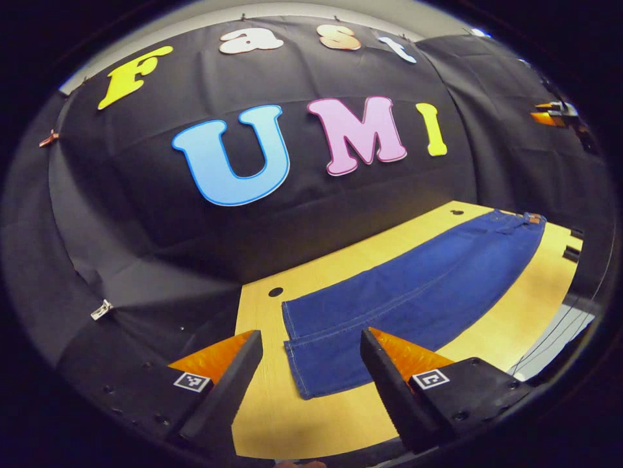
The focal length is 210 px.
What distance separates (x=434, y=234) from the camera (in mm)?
675

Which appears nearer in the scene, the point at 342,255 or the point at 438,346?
the point at 438,346

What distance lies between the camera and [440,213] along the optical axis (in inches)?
31.64

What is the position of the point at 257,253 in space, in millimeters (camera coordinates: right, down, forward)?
(-169, 68, 637)

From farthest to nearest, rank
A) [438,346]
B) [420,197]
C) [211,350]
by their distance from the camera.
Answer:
[420,197] → [438,346] → [211,350]

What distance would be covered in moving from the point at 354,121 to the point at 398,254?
500 mm

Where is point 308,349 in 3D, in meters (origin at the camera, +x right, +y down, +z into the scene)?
(-0.006, 0.295, 0.403)

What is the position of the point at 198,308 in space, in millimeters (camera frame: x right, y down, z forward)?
(-405, 301, 621)

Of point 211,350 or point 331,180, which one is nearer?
point 211,350

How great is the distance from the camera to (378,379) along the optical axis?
8.1cm

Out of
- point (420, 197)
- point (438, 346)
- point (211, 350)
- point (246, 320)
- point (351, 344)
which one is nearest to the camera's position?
point (211, 350)

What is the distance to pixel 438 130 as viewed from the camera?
650 millimetres

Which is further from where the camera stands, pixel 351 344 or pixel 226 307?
pixel 226 307

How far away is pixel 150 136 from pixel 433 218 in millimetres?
1069

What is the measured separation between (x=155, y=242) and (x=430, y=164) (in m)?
1.02

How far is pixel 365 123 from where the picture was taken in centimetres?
54.5

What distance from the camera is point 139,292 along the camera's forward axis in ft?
1.53

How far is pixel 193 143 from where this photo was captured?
43.3cm

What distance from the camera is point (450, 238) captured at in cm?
60.6

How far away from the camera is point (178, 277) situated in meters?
0.56

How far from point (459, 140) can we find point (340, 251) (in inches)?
32.59

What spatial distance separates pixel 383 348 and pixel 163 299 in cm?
70.4
